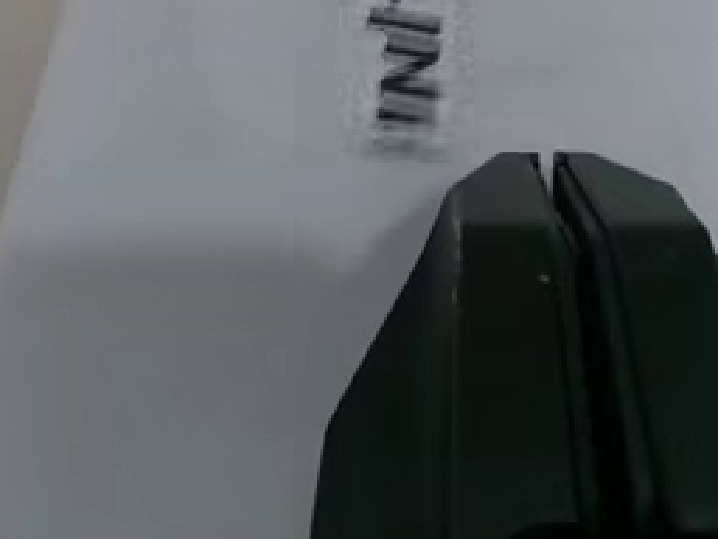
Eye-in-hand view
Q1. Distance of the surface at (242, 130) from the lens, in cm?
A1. Somewhere near 10.9 centimetres.

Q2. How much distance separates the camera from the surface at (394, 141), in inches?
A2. 4.2 inches, roughly.

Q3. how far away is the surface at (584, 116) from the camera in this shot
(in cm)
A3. 10.3 centimetres from the camera.

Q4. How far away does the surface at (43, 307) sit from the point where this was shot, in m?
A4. The depth is 0.107 metres.

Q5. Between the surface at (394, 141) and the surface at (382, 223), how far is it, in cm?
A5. I get 0.9 centimetres.

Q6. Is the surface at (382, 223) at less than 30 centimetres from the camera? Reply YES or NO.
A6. YES

